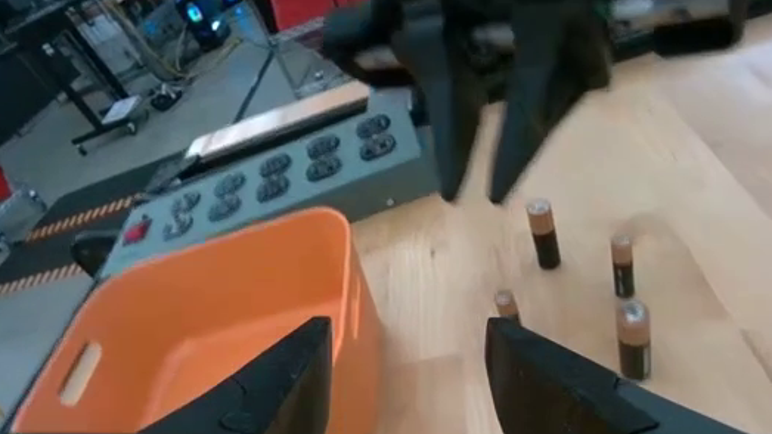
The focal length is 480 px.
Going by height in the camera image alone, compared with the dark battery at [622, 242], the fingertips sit lower.
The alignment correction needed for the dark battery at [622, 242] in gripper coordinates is 11.8 centimetres to the right and 2.3 centimetres down.
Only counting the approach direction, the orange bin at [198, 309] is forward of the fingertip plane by 22.9 centimetres.
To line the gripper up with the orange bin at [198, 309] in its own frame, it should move 14.4 centimetres to the left and 10.7 centimetres down.
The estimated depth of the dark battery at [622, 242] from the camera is 24.7 centimetres.
